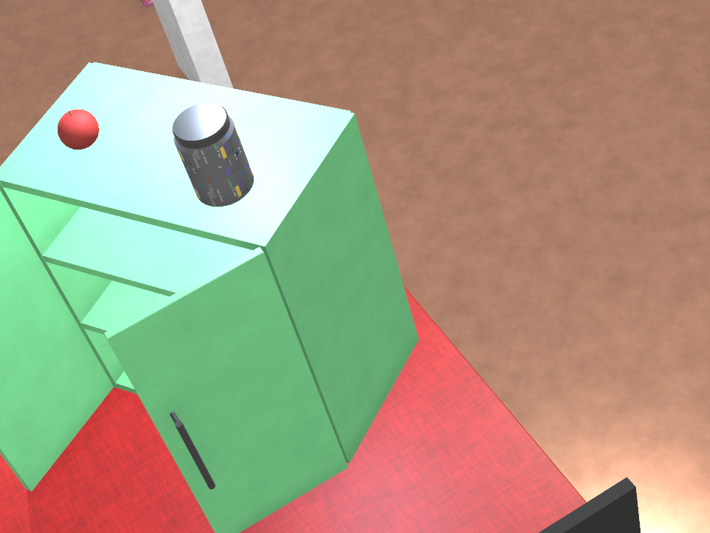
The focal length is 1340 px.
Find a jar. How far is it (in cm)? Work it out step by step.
Pixel: (212, 155)
Edge pixels: (193, 106), (232, 204)
Size in the image = sqrt((232 - 193)^2 + (204 - 106)^2) = 105 px
Actual size ≈ 14.4 cm
Distance = focal length * actual size / size in the image = 1340 * 14.4 / 105 = 183.8 cm
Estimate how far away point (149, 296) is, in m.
2.271
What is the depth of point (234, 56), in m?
3.978
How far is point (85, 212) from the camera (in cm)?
218.6
